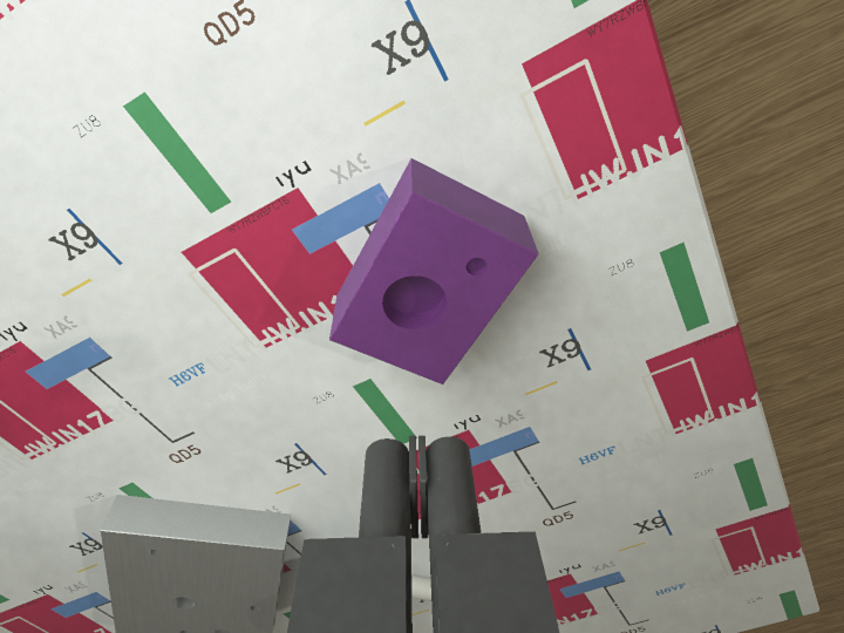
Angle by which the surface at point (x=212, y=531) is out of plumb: 0°
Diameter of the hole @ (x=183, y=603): 1.4 cm
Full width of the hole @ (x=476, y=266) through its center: 0.8 cm
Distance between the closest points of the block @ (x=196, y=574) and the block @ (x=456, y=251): 16.2 cm
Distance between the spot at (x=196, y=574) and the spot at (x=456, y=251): 27.3 cm
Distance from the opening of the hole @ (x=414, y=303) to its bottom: 1.2 cm
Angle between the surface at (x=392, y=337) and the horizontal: 0°
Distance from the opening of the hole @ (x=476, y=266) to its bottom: 0.4 cm
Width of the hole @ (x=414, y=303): 2.6 cm
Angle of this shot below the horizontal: 55°
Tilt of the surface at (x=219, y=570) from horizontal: 0°
